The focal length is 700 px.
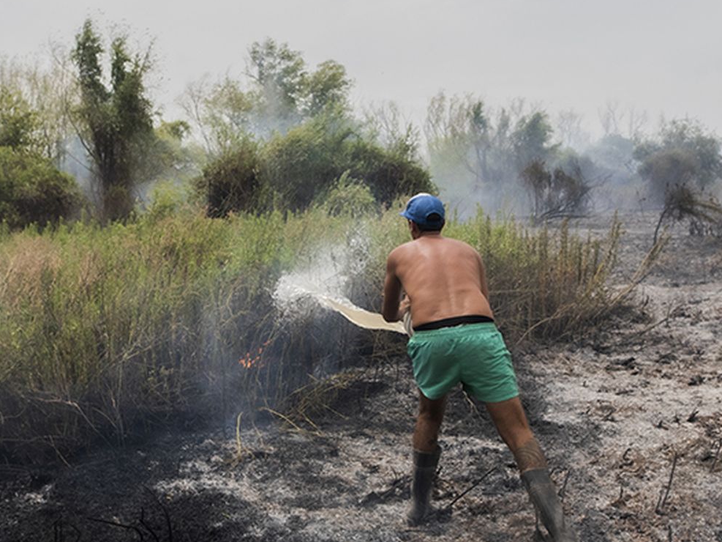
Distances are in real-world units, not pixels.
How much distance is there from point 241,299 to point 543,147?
38749 mm

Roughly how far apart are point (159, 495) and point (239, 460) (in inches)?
25.0

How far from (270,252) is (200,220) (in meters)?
1.73

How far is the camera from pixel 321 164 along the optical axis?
12.8 m

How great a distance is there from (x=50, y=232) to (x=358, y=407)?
5532 mm

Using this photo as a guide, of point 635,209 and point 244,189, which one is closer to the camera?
point 244,189

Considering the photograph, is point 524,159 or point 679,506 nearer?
point 679,506

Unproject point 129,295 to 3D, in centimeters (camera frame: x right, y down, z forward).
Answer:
(-167, 18, 502)

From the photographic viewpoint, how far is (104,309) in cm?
486

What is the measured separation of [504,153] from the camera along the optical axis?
41.6 m

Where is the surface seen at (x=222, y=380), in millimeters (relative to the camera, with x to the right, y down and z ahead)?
(-1044, 822, 5281)

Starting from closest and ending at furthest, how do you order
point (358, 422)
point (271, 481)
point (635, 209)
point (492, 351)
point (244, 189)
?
point (492, 351), point (271, 481), point (358, 422), point (244, 189), point (635, 209)

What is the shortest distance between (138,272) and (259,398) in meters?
1.36

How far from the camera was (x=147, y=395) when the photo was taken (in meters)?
4.94

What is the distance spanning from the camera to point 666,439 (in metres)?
4.82

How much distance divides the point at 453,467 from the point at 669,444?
1.48 meters

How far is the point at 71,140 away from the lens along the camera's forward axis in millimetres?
24827

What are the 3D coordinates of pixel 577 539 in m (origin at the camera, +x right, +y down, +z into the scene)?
(0.95, 1.18, 3.13)

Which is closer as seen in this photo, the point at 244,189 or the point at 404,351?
the point at 404,351

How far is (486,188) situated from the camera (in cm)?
3937

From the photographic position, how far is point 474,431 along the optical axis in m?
5.25

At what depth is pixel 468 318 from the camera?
336cm

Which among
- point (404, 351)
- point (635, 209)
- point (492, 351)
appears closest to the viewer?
point (492, 351)
